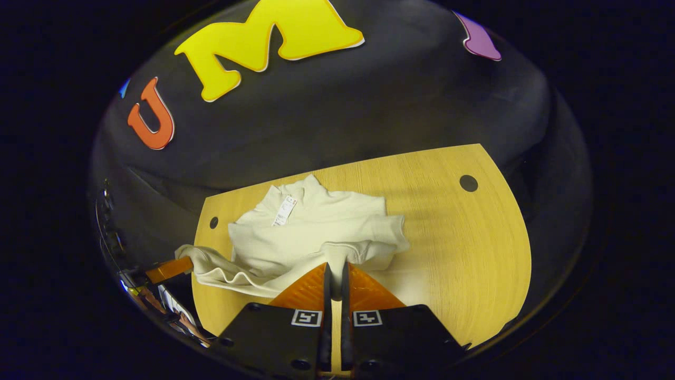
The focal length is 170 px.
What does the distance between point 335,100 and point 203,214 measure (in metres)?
0.725

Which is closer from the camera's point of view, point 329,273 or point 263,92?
point 329,273

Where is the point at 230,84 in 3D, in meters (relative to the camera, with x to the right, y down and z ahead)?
(-0.222, -0.257, 0.219)

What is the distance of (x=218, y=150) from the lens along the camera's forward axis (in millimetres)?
386

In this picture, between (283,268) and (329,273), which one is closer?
(329,273)

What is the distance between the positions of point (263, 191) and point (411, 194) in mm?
453

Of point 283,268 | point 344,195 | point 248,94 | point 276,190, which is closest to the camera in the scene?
point 248,94

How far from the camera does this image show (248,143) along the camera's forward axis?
0.389m

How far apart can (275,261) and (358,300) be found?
349 mm

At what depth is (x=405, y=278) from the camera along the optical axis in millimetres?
286

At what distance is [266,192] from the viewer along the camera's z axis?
523 mm

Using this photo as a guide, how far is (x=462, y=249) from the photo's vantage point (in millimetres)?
278

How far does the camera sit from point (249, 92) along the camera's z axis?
25.2 cm

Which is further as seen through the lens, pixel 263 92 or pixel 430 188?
pixel 430 188

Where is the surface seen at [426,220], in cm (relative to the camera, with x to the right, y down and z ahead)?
(20.1, 6.6, 34.4)

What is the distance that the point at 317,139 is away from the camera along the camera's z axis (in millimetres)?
404

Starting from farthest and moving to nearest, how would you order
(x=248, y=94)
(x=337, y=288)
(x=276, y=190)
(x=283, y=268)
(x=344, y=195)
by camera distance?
(x=276, y=190)
(x=344, y=195)
(x=283, y=268)
(x=248, y=94)
(x=337, y=288)

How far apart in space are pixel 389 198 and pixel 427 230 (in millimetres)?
129

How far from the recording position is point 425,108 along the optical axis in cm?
31.1

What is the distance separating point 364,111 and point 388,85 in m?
0.091

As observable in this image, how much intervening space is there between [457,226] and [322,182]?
1.243 feet

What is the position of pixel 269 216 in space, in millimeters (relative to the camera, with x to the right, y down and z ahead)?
(-196, 71, 451)

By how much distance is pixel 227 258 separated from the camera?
417mm
